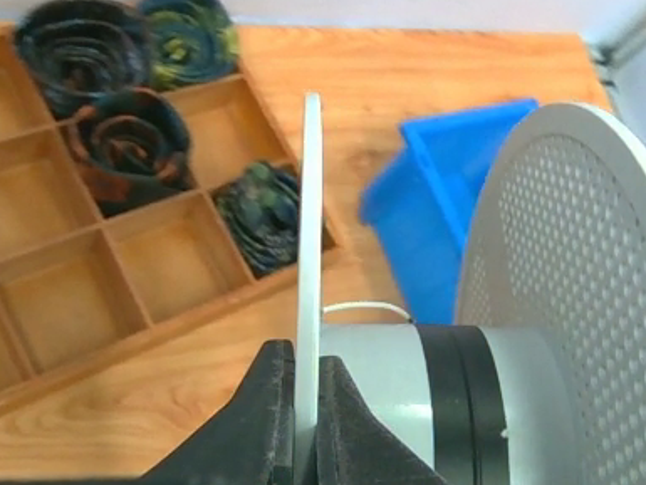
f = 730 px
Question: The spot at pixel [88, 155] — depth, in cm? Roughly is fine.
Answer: 50 centimetres.

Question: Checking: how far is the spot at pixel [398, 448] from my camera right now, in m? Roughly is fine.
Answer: 0.09 metres.

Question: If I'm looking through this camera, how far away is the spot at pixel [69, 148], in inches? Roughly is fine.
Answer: 21 inches.

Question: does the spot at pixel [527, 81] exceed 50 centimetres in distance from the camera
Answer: Yes.

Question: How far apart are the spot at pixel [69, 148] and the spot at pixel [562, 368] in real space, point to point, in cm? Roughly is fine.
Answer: 45 centimetres.

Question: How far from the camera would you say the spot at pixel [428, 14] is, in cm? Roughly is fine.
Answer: 78 centimetres.

